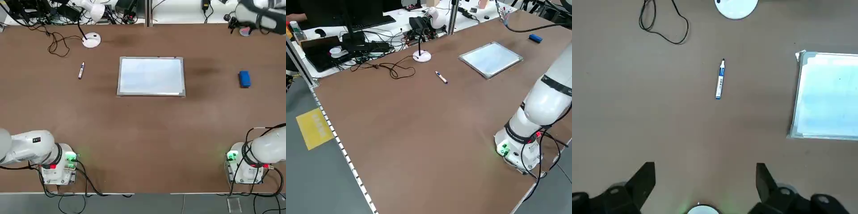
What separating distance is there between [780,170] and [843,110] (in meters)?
0.307

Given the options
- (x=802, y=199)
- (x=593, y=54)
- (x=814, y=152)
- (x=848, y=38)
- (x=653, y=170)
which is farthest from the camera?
(x=814, y=152)

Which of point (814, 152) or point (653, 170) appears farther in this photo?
point (814, 152)

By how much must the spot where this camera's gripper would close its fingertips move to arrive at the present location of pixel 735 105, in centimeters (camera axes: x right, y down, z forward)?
(7.7, -6.5, 45.6)

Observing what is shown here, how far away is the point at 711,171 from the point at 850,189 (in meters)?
0.542

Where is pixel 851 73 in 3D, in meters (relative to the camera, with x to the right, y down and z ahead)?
(0.447, -0.120, 0.568)

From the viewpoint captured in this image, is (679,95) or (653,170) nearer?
(653,170)

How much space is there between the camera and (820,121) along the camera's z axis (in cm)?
60.5

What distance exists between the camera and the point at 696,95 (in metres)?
0.609

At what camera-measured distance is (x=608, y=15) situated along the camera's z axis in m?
0.565

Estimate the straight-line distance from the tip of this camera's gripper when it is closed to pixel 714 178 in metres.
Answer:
0.560

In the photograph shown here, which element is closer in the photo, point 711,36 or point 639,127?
point 711,36

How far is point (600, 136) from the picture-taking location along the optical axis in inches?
25.64

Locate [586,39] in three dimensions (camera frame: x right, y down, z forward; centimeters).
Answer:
(-43.7, -23.8, 58.2)

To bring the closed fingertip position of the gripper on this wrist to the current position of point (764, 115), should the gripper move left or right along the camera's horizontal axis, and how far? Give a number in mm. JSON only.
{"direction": "right", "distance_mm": 179}

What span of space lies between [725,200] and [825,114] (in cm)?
49.8

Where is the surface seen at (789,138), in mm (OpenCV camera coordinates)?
(269, 106, 630)

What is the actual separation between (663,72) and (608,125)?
0.293 m

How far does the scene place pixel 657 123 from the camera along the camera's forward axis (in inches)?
24.96

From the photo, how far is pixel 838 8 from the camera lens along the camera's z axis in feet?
1.769

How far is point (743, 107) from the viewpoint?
613 mm

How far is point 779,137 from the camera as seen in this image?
631mm

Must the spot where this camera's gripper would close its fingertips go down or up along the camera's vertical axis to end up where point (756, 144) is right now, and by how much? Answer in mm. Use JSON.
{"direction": "down", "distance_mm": 81}

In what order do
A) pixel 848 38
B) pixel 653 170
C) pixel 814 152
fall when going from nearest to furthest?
pixel 653 170 < pixel 848 38 < pixel 814 152

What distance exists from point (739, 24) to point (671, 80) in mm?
291

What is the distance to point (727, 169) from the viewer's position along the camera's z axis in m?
0.662

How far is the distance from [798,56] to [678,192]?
0.671m
